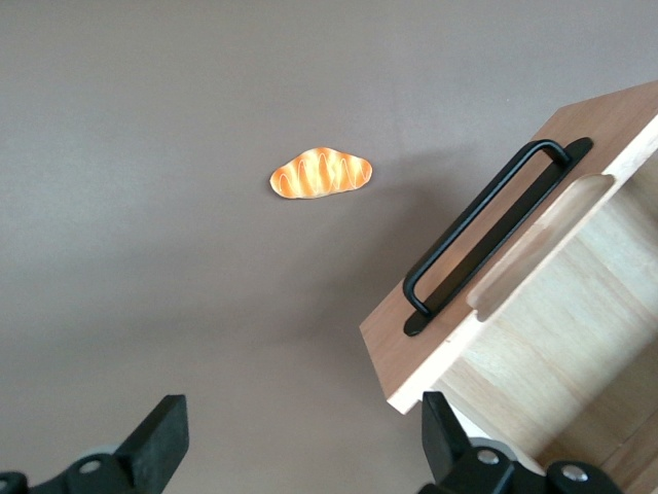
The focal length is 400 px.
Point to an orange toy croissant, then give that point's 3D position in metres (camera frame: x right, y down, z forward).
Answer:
[321, 175], at (-0.014, -0.104, 0.534)

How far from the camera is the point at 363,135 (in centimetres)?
54.6

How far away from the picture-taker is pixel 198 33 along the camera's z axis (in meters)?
0.508

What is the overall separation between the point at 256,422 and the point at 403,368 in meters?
0.399

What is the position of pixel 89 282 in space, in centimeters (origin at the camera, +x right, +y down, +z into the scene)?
(-33.7, 4.1, 55.2)

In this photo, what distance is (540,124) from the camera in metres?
0.562

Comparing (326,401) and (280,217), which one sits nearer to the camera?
(280,217)

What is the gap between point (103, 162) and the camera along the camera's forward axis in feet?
1.727

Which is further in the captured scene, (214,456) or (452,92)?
(214,456)

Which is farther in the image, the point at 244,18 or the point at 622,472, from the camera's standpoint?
the point at 244,18

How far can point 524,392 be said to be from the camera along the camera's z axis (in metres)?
0.401

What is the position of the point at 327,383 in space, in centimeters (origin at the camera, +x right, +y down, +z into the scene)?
(-0.7, 19.8, 60.6)

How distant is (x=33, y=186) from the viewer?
20.67 inches

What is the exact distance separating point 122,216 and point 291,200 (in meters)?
0.230

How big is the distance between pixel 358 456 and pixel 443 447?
58.0 cm

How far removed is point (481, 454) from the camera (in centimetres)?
10.4

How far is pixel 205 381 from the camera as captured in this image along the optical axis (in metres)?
0.591

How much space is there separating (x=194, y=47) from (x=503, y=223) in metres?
0.440
